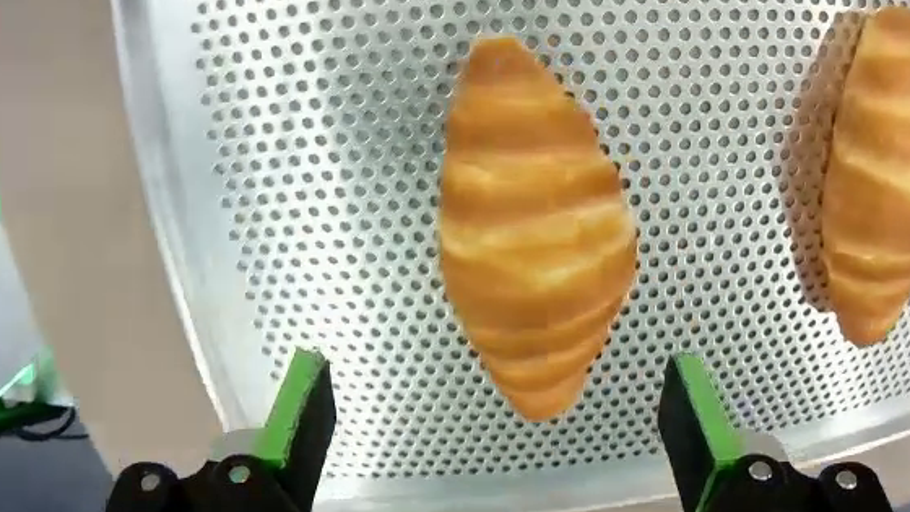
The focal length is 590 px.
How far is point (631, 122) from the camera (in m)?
0.214
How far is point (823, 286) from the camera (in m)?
0.243
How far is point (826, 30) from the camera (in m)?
0.202
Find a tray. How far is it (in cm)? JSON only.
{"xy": [303, 43], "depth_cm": 20.0}
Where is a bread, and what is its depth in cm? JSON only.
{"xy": [537, 228], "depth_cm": 18.0}
